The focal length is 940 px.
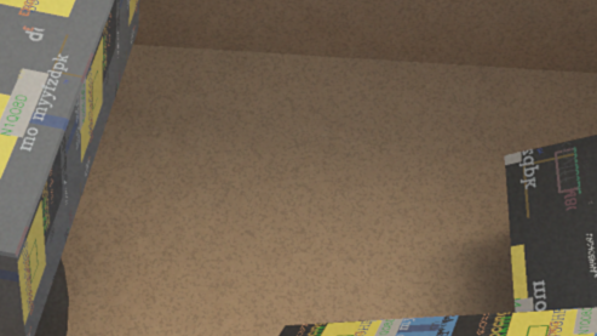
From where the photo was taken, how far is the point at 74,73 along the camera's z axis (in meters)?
0.317

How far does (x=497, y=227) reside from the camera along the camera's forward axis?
19.32 inches

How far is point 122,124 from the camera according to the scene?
51.5 cm

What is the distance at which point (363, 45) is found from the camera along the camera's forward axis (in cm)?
53.4

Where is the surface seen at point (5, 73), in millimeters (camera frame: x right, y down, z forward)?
(-96, -31, 312)

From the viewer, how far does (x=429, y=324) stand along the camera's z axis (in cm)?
37.2

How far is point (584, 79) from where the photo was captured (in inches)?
21.36

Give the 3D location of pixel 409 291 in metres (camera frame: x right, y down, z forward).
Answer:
(0.056, 0.062, 0.470)

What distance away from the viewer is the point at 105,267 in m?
0.471

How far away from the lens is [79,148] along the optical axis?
0.331 meters

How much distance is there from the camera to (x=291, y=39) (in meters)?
0.532

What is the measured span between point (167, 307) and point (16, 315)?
174 millimetres

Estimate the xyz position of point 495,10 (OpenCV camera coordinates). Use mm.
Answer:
(105, -83, 503)
